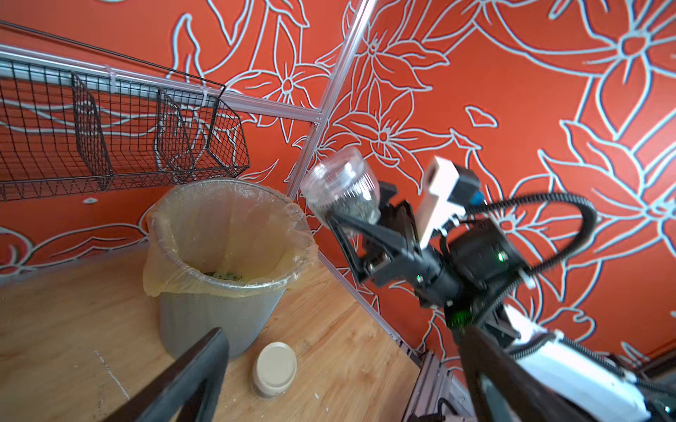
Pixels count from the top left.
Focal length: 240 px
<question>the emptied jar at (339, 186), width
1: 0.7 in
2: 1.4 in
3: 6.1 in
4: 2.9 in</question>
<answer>4</answer>
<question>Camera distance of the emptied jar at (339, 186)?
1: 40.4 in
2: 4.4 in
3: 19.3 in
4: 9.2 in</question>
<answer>4</answer>
